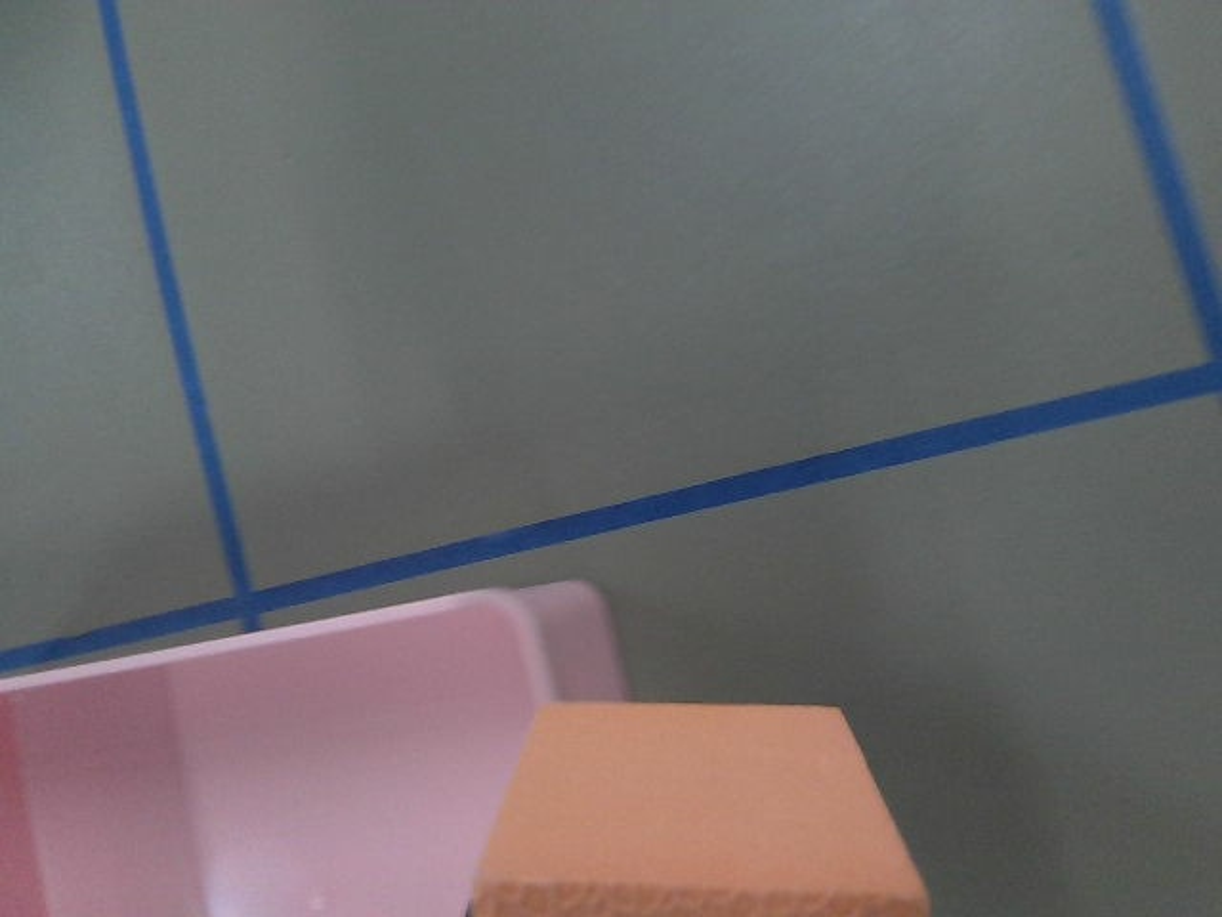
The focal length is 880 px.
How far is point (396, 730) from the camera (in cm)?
37.2
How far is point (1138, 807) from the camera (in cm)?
30.1
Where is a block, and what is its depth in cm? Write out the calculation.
Pixel: (642, 810)
Endpoints: (501, 810), (886, 810)
Size in pixels = 886 - 501 = 385 px
Real size ~ 4.7 cm
Depth = focal length * real size / size in pixels = 880 * 4.7 / 385 = 10.7 cm
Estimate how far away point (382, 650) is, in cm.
37.4
